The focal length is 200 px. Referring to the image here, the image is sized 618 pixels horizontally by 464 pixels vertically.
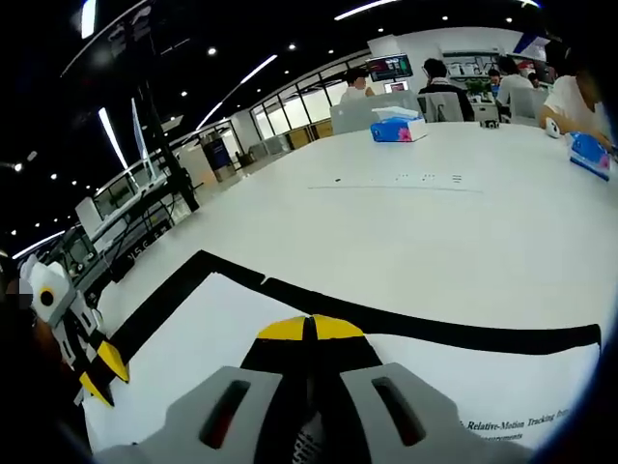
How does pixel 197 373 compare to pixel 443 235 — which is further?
pixel 443 235

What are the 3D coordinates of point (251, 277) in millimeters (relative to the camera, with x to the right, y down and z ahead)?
(-58, 48, 194)

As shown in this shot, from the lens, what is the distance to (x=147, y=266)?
0.36 meters

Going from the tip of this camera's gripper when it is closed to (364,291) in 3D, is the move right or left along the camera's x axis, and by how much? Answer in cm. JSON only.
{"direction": "right", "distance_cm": 2.7}

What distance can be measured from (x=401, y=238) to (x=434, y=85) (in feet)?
6.33

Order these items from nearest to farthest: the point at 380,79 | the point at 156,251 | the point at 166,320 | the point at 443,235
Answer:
the point at 443,235 → the point at 166,320 → the point at 156,251 → the point at 380,79

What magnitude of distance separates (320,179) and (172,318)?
0.34m

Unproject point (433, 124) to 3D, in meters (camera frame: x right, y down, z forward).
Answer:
(0.462, -0.395, 0.586)

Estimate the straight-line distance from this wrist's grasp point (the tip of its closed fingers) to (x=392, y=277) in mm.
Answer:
53

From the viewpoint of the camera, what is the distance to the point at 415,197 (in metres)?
0.21

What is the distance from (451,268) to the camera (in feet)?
0.39

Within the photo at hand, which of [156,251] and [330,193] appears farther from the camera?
[156,251]

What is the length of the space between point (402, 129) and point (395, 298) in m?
0.47

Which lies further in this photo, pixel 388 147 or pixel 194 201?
pixel 194 201

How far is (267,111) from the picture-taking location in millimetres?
5142

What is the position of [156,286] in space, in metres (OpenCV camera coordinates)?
(-0.248, 0.093, 0.252)

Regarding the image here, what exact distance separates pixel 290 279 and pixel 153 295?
238mm

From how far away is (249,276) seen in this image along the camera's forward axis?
19.7 centimetres

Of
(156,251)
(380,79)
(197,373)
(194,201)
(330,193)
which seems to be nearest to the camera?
(197,373)

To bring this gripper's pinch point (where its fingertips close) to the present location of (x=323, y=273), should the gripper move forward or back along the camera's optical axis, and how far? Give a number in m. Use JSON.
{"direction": "forward", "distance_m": 0.039}

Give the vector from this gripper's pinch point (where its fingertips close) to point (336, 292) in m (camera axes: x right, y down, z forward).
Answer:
(0.008, -0.009, 0.016)

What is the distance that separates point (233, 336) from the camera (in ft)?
0.44

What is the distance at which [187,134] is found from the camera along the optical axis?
4.76m

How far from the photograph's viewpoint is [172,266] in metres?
0.29

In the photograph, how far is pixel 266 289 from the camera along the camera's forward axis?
0.17 meters

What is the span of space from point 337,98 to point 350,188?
5614mm

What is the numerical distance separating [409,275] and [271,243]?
162mm
